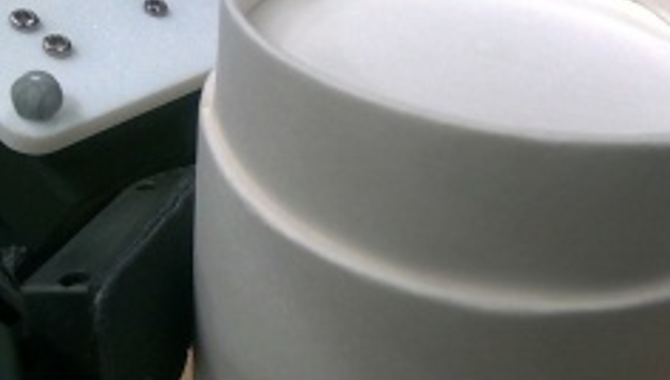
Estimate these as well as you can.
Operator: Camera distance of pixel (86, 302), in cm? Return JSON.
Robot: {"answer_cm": 6.4}
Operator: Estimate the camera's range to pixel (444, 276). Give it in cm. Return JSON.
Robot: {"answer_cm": 5.2}
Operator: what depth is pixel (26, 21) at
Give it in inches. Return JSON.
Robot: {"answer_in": 4.1}
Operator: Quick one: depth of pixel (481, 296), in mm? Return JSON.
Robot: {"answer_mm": 52}
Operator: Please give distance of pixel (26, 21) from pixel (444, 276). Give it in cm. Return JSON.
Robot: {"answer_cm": 8.6}
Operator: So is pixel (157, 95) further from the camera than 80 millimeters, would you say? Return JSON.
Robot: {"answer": true}
